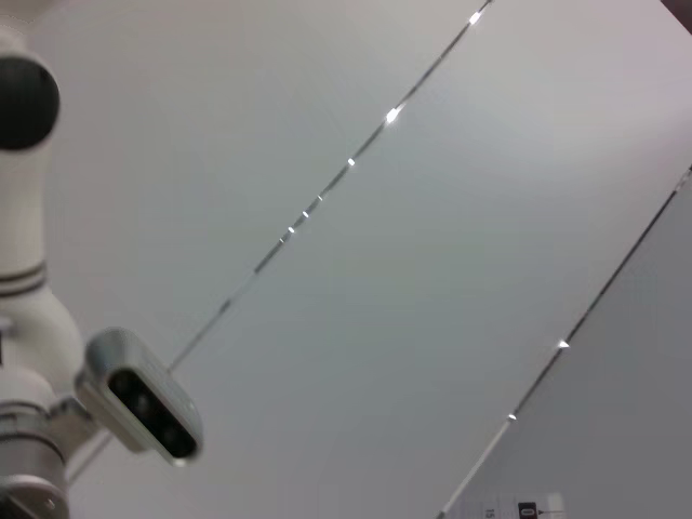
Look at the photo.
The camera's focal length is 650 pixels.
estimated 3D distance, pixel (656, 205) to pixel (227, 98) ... 63.7 centimetres.
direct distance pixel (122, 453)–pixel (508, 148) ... 63.5 centimetres.
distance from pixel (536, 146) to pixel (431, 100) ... 16.8 centimetres.
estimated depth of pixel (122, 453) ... 77.1 centimetres.
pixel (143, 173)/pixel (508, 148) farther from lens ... Pixel (508, 148).
